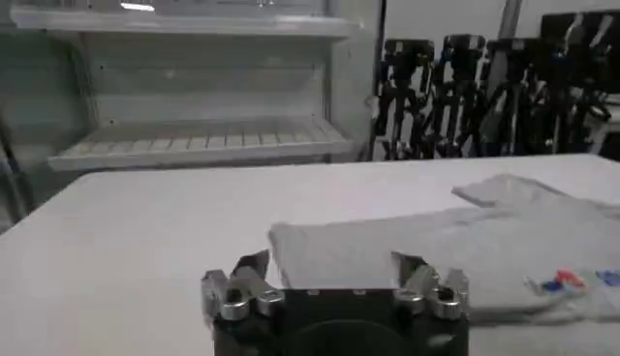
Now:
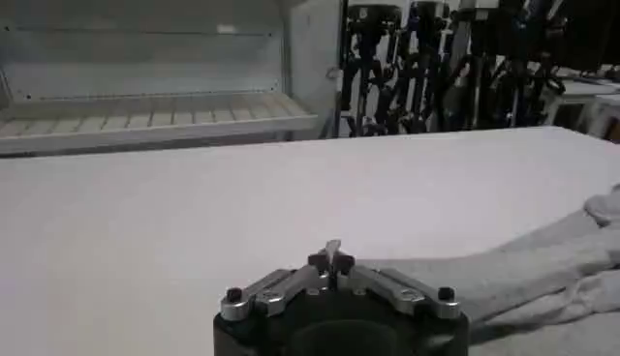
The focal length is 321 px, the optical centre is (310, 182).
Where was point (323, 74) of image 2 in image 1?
[360, 101]
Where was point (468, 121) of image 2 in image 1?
[506, 147]
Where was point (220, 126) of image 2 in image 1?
[266, 148]
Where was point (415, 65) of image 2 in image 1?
[449, 93]
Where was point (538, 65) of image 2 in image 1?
[581, 91]
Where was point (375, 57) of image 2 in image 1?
[410, 86]
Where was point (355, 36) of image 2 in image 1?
[391, 67]
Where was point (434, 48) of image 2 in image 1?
[471, 76]
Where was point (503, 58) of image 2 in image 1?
[542, 85]
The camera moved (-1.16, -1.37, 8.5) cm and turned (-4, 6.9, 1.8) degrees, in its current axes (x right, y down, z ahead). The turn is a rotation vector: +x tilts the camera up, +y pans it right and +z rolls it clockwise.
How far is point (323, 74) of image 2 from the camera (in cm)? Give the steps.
Match in image 1: (360, 101)
Lens distortion: small
Without the rotation = (360, 101) rotated by (4, -6.9, -1.8) degrees = (319, 77)
Shift in x = 319 - 323 = -4 px, too small to triangulate
Estimated depth ≈ 93.3 cm
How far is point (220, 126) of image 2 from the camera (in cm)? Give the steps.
Match in image 1: (266, 148)
Lens distortion: small
Without the rotation = (266, 148) rotated by (4, -6.9, -1.8) degrees = (224, 126)
Shift in x = 224 - 220 = 4 px, too small to triangulate
Estimated depth ≈ 89.9 cm
